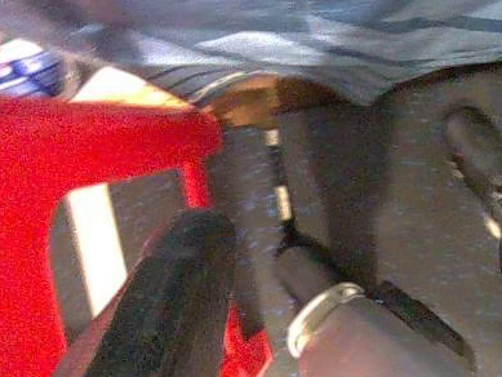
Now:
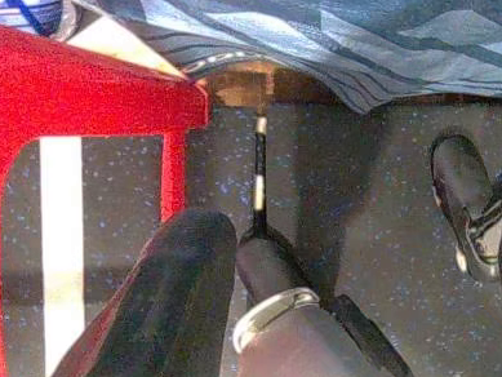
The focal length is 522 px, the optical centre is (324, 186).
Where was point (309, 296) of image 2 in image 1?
[352, 290]
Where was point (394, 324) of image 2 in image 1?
[442, 303]
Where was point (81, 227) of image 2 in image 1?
[124, 271]
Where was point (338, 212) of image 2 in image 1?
[365, 205]
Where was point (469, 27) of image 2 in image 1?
[450, 1]
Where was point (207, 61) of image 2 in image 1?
[209, 87]
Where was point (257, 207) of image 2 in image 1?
[285, 217]
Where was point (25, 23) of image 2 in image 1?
[33, 90]
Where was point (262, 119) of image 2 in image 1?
[273, 132]
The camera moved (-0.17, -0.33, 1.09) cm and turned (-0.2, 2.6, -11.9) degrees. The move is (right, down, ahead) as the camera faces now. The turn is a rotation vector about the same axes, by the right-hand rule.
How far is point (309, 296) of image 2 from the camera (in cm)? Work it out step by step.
Match in image 1: (352, 290)
Lens distortion: small
With the camera's turn undone = (352, 290) rotated by (0.2, -2.6, 11.9) degrees = (307, 289)
Shift in y = 289 - 296 = -7 px, too small to triangulate
Depth by eye: about 35.0 cm
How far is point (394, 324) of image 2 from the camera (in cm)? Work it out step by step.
Match in image 1: (442, 303)
Lens distortion: small
With the camera's turn undone = (442, 303) rotated by (0.2, -2.6, 11.9) degrees = (391, 319)
Shift in y = 319 - 324 = -5 px, too small to triangulate
Depth by eye: about 69.7 cm
